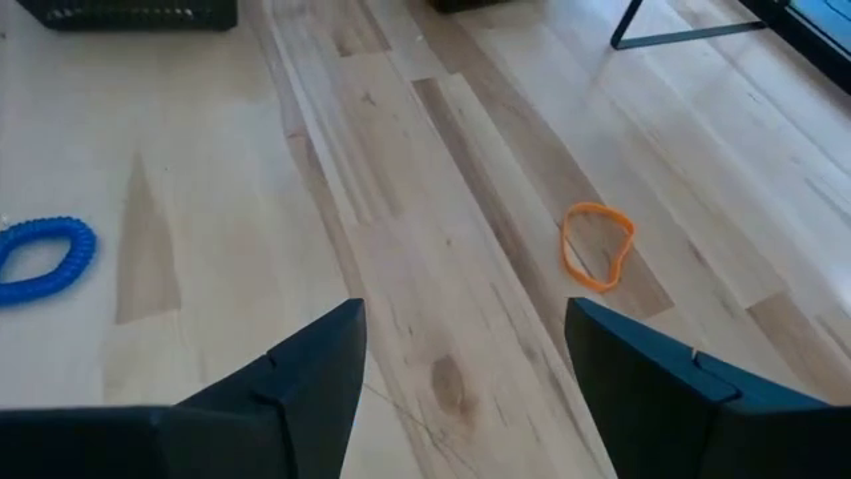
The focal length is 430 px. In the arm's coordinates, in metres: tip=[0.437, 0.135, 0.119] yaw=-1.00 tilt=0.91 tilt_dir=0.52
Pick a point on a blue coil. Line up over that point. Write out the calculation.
Blue coil: at (55, 228)
Going straight down, the gripper lands at: (438, 407)
Error right in the image ≈ -0.208 m
Error up in the image ≈ 0.083 m
Image right, in the arm's axes = (cos(yaw), sin(yaw)) = (cos(-1.00), sin(-1.00)) = (0.540, -0.841)
Image up, in the arm's axes = (-sin(yaw), cos(yaw)) = (0.841, 0.540)
Move = error right × image right + error up × image up = -0.208 × (0.540, -0.841) + 0.083 × (0.841, 0.540) = (-0.043, 0.220) m
Target = tip + move = (0.437, 0.135) + (-0.043, 0.220) = (0.394, 0.355) m
Length of the move = √((-0.043)² + 0.220²) = 0.224 m
Lined up already (within 0.02 m)? 0.224 ≥ 0.02, so no
